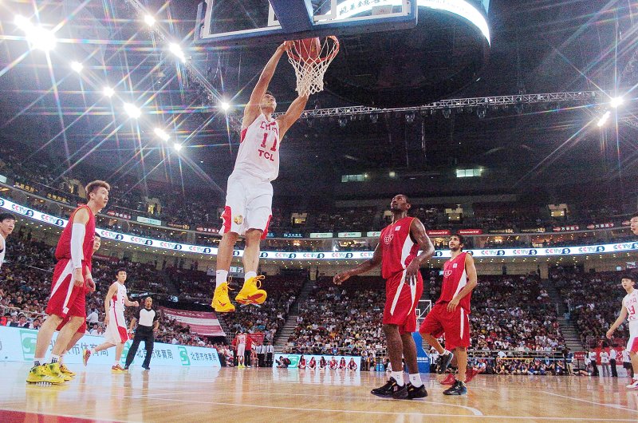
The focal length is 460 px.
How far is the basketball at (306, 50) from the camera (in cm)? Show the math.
Opposite edges: (292, 48), (321, 48)
True size ~ 30.6 cm
Apparent size = 321 - 292 = 29 px
Depth = focal length * true size / apparent size = 460 * 30.6 / 29 = 485.4 cm
